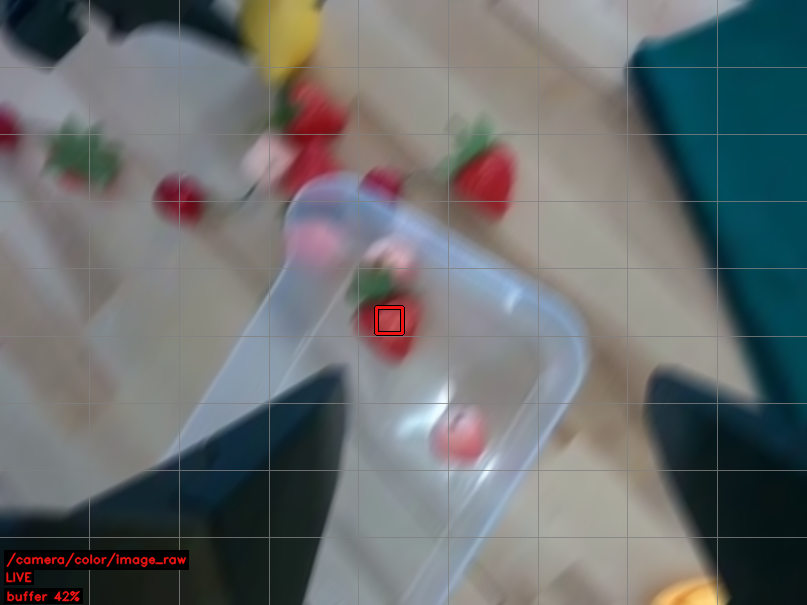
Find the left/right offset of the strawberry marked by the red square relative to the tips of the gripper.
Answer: The left/right gap between the gripper fingers and the strawberry marked by the red square measures 4.8cm left.
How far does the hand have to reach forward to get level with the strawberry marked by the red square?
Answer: The along-axis distance from the fingertips to the strawberry marked by the red square works out to 16.2cm.
